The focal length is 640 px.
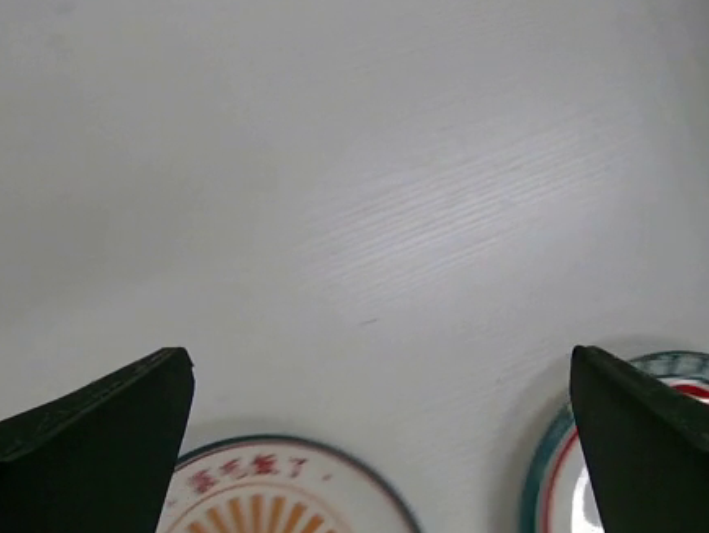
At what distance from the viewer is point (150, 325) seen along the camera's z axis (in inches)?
13.81

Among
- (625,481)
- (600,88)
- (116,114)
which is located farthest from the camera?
(600,88)

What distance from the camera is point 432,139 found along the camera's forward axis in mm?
378

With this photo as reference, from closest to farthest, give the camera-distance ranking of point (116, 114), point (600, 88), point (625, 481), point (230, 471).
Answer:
point (625, 481)
point (230, 471)
point (116, 114)
point (600, 88)

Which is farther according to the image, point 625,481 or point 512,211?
point 512,211

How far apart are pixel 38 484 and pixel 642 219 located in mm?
371

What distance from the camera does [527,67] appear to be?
0.389 meters

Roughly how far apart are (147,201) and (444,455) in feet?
0.712

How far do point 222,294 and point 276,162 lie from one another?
0.264 feet

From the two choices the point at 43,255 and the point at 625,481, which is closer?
the point at 625,481

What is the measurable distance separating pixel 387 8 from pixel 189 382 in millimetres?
299

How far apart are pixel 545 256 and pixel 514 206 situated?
3.5 centimetres

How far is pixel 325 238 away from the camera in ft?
1.197

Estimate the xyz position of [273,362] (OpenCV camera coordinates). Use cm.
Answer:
(-4.4, 5.3, 35.3)

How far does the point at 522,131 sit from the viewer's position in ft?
1.259

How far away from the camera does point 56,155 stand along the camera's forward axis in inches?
14.14

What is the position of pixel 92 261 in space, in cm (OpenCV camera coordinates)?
(-14.1, -0.2, 35.3)

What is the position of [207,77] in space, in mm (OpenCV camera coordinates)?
(-83, -107, 372)

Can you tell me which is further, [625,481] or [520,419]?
[520,419]

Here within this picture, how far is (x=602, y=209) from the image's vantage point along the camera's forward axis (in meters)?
0.381

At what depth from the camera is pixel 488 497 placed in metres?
0.353

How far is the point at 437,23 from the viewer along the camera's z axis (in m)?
0.388

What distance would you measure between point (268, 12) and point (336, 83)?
5.8 cm
